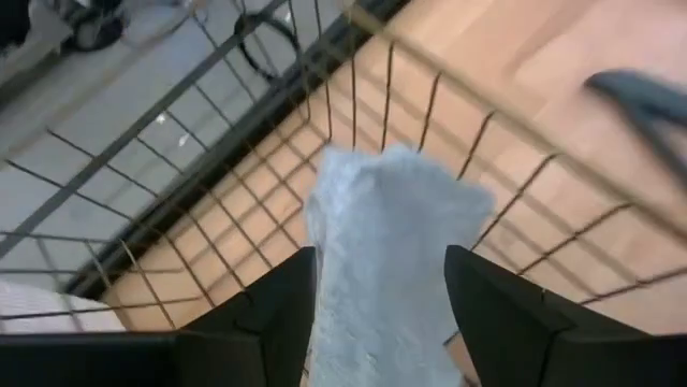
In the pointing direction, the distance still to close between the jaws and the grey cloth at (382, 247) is 0.048 meters.
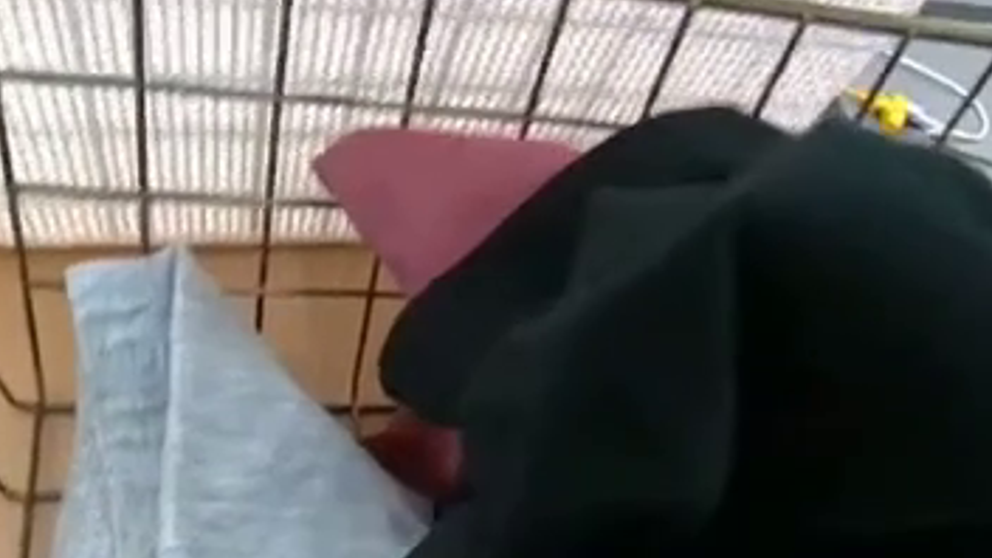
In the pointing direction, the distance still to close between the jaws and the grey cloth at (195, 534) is 0.058 meters.
